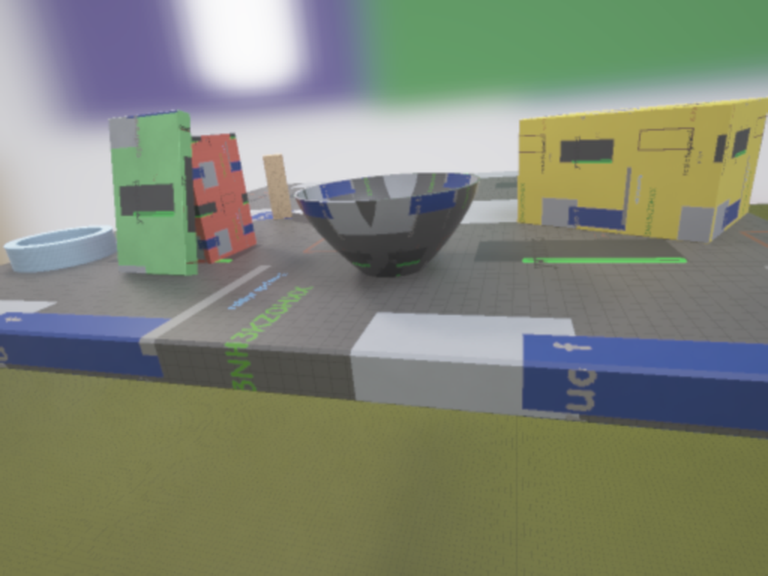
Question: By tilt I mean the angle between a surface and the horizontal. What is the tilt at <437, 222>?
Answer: 60°.

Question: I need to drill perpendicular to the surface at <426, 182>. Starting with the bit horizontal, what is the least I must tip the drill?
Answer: 20°.

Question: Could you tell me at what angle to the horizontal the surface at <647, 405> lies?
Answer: 90°.

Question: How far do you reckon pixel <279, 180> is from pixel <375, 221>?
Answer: 0.33 m.

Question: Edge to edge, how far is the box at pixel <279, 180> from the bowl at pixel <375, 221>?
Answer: 0.21 m.

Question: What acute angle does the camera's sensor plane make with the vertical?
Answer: 20°.

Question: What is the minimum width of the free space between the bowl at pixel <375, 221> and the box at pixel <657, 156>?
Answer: 0.10 m.

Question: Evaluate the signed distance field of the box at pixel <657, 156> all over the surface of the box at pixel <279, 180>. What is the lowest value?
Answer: 0.29 m.

